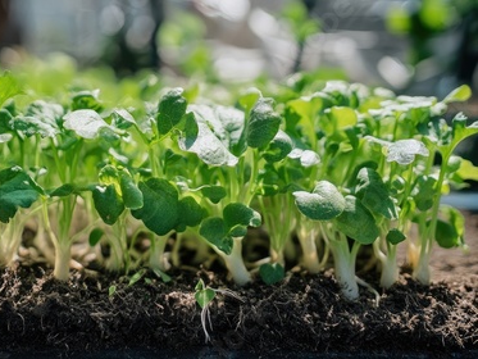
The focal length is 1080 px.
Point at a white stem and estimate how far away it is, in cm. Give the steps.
Location: (345, 268)
Endpoints: (337, 240), (353, 299)
Apparent size = sqrt((353 - 337)^2 + (299 - 240)^2) = 61 px
Physical size: about 2.4 cm
Depth = focal length * physical size / apparent size = 1080 * 2.4 / 61 = 42.5 cm
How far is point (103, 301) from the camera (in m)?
0.40
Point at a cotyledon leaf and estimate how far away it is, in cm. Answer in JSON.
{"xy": [12, 194], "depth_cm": 38.7}
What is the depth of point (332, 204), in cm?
38.3
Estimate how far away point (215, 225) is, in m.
0.40
